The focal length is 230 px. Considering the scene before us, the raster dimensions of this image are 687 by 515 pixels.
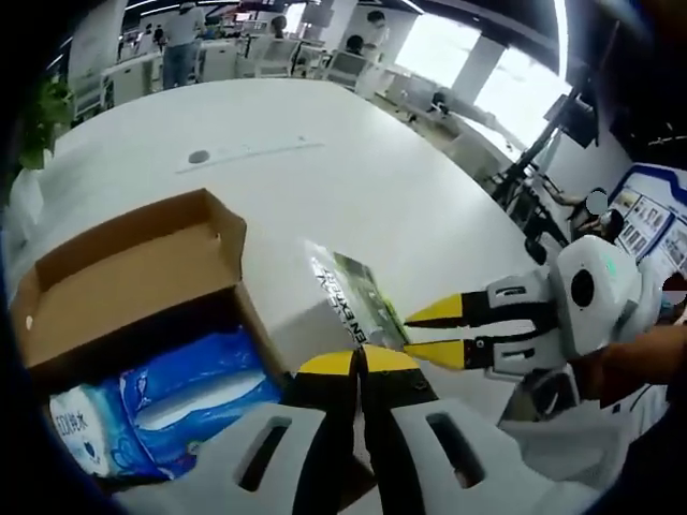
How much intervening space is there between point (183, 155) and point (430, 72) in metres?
5.35

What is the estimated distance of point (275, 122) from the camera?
44.3 centimetres

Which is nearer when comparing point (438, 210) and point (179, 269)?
point (179, 269)

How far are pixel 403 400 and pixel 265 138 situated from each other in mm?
463

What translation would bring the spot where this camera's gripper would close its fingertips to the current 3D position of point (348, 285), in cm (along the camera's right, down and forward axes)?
(-0.1, -2.4, 3.8)

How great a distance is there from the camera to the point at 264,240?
0.26m

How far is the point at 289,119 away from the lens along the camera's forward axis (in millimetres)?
471

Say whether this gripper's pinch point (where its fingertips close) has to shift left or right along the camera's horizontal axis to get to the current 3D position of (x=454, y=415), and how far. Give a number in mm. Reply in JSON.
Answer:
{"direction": "right", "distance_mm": 31}

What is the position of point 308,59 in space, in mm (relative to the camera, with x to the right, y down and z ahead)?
(-745, -3169, 2771)

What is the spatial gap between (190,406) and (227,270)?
9.8 centimetres

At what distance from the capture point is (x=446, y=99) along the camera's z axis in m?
3.60

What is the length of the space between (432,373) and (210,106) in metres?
0.72

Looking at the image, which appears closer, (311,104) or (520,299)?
(520,299)

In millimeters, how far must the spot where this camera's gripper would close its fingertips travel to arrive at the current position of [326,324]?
103

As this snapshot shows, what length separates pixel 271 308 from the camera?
0.21 m

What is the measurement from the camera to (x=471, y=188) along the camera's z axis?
58.1 centimetres

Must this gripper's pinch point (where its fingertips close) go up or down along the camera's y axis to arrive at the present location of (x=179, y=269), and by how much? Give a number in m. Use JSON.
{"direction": "up", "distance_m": 0.034}

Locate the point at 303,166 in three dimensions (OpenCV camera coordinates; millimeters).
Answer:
(-86, -141, 367)

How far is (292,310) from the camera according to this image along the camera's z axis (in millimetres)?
218

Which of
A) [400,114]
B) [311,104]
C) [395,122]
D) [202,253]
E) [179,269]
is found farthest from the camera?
[400,114]

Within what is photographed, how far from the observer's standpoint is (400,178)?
0.45 metres

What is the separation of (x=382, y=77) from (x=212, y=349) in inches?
188.35

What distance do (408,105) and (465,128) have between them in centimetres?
164.3

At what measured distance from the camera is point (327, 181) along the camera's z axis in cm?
36.2

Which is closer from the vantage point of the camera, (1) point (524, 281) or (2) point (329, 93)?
(1) point (524, 281)

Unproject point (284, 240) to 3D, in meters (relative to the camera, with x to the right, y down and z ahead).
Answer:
(-0.082, -0.010, 0.265)

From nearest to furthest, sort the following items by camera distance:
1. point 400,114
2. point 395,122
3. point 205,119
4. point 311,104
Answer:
1. point 205,119
2. point 311,104
3. point 395,122
4. point 400,114
